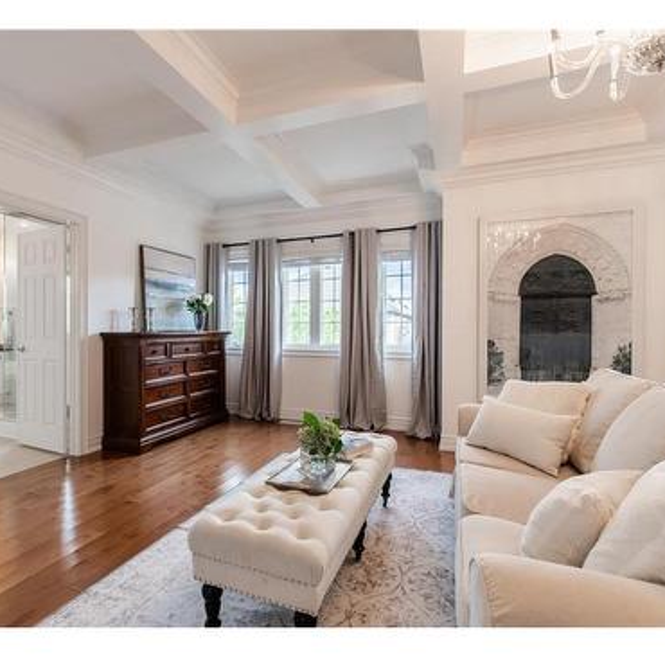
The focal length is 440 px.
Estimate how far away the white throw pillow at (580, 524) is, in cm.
115.4
